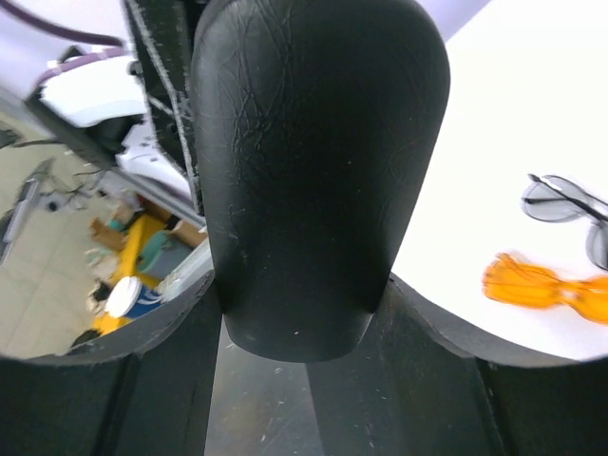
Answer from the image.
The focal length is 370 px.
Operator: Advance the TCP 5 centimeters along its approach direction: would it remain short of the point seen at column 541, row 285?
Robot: Yep.
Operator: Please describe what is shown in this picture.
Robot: A large, smooth black object fills the centre of the view in front of dark gripper parts, with dark-lensed glasses and an orange object on a white surface to the right and a blurred, cluttered floor area to the left.
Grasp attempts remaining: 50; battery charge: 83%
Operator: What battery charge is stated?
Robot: 83%
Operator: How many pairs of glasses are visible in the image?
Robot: There is one pair of glasses visible.
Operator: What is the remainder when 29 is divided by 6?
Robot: The remainder is 5.
